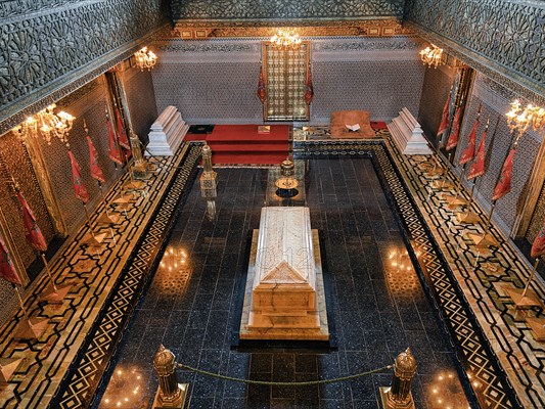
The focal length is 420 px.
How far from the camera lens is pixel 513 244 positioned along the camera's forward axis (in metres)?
5.64

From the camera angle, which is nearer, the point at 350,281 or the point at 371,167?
the point at 350,281

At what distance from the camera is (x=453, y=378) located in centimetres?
392

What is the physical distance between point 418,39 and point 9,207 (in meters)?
8.22

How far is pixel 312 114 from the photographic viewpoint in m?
9.84

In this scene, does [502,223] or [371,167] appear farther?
[371,167]

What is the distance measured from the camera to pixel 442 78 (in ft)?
27.0

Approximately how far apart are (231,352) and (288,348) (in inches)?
22.9

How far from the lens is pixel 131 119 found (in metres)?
8.21

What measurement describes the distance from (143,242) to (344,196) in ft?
10.7

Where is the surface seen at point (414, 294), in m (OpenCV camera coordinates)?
(1.67, 1.06, 4.94)

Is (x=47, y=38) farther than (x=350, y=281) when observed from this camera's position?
No

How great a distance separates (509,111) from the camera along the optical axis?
5492mm

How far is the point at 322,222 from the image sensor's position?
6319mm

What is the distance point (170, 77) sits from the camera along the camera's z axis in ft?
31.1

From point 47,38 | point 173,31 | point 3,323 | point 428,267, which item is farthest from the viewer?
point 173,31

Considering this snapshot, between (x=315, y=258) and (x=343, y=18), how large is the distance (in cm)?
418

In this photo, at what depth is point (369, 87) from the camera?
31.1ft

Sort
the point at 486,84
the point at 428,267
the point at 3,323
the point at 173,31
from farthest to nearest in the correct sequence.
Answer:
the point at 173,31 > the point at 486,84 > the point at 428,267 > the point at 3,323

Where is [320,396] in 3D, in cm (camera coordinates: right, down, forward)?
(43, 173, 381)

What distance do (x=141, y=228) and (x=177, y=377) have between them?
2.77 meters

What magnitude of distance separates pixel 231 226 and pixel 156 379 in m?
2.67

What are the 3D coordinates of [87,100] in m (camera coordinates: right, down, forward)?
(-2.83, -1.59, 6.44)
